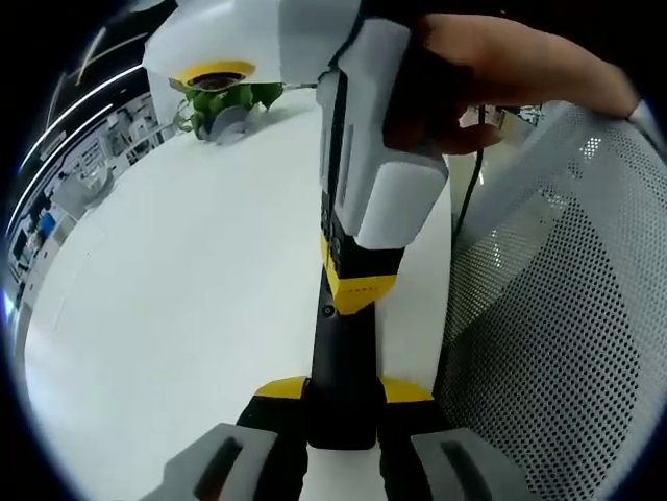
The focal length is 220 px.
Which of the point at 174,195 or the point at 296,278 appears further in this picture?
the point at 174,195

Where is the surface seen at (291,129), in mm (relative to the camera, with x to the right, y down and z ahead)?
(-121, -309, 413)

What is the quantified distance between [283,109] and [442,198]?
26.82 inches

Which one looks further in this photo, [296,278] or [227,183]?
[227,183]

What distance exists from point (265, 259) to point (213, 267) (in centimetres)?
5.3

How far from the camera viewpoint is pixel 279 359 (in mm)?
130

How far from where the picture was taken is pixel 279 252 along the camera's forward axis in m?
0.19

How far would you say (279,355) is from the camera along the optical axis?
132mm

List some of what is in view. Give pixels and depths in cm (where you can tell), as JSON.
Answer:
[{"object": "white table", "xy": [188, 271], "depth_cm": 17.4}, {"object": "potted green plant", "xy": [224, 104], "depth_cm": 37.2}, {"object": "black remote control", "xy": [339, 350], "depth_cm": 11.0}, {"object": "white mesh chair", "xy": [553, 344]}, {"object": "black cable", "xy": [469, 188]}]

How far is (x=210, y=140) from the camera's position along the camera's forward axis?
0.42m

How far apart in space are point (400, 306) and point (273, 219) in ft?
0.49

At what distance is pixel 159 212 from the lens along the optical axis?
24.5 cm

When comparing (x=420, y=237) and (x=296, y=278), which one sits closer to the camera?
(x=296, y=278)

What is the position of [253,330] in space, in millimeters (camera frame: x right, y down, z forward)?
(-65, 44, 142)

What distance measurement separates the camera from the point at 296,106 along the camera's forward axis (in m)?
0.61

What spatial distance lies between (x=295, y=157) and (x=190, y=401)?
34.0 cm

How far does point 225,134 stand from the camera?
38.5 cm

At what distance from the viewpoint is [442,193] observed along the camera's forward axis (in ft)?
0.78
